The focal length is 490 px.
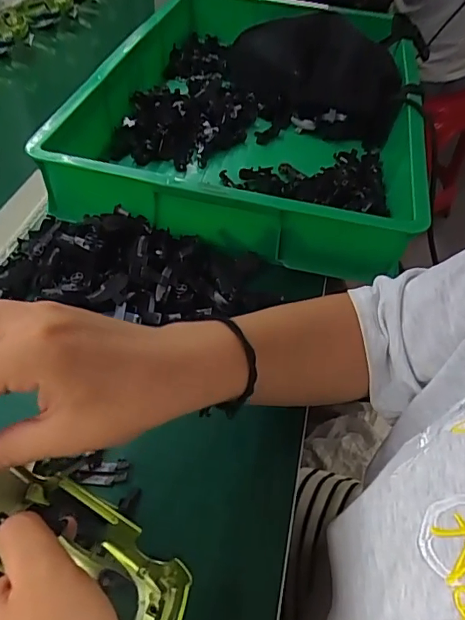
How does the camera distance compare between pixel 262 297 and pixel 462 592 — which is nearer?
pixel 462 592

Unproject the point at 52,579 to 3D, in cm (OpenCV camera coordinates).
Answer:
(-7.0, 10.5, 19.0)

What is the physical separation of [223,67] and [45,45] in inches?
13.84

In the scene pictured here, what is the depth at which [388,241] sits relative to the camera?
0.423 m

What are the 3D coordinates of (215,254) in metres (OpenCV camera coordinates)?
(-0.016, -0.053, 0.461)

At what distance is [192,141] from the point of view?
58.8cm

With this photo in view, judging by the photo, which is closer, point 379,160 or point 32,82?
point 379,160

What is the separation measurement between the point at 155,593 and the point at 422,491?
149mm

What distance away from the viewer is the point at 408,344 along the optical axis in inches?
12.80

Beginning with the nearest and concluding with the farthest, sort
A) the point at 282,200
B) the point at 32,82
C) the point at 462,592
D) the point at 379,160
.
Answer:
the point at 462,592
the point at 282,200
the point at 379,160
the point at 32,82

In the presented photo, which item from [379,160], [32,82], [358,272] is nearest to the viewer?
[358,272]

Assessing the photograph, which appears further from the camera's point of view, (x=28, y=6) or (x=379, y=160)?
(x=28, y=6)

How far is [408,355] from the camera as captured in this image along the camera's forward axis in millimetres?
329

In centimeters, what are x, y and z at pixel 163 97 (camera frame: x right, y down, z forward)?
(-8.5, -26.3, 59.6)

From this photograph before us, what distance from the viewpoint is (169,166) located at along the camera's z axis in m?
0.566

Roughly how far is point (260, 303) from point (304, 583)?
262 millimetres

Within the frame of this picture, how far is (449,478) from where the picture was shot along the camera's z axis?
22.1 centimetres

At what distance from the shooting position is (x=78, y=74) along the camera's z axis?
0.929 metres

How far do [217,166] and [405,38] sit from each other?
38.6cm

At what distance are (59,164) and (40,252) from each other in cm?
7.9

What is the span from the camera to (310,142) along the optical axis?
2.118ft

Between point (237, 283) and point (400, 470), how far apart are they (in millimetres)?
233

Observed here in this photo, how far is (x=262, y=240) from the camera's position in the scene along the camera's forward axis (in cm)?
45.7
